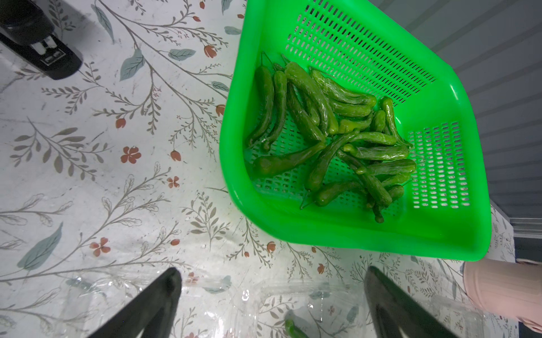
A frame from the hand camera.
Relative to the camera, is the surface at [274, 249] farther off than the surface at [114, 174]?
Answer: Yes
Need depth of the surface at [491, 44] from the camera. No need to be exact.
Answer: 29 cm
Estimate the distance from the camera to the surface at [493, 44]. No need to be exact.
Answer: 29 cm
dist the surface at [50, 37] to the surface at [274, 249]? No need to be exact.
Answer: 28 cm
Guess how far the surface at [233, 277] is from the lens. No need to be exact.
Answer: 20 cm
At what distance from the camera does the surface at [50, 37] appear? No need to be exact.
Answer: 16 cm
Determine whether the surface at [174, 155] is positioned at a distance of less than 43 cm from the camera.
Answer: Yes
